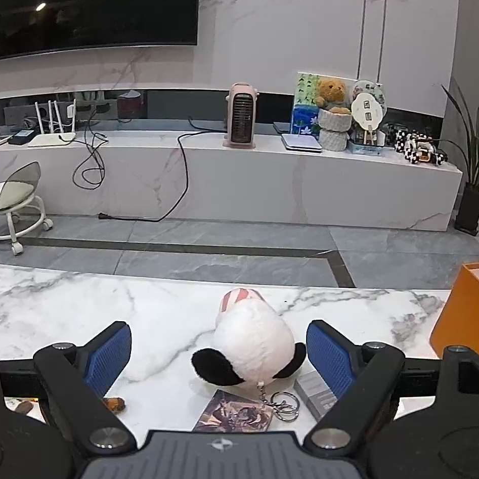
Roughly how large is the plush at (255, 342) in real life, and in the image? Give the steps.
Real size ≈ 8.5 cm
Opposite edges: (232, 386), (274, 309)
Size in the image = sqrt((274 - 232)^2 + (386 - 309)^2) = 88 px
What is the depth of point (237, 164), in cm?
141.6
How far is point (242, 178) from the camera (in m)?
1.444
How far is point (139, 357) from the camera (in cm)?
39.0
